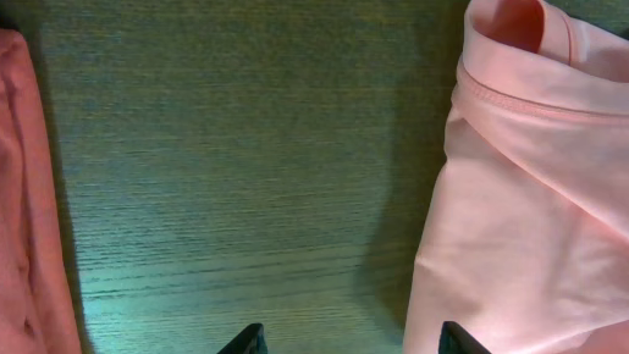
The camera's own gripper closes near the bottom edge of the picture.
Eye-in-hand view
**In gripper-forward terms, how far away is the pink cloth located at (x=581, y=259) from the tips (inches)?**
The pink cloth located at (x=581, y=259): 2.9 inches.

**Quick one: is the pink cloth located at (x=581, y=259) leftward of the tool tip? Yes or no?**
no

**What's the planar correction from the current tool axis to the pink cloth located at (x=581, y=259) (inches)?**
It's 3.9 inches right and 1.0 inches down in the gripper's frame.

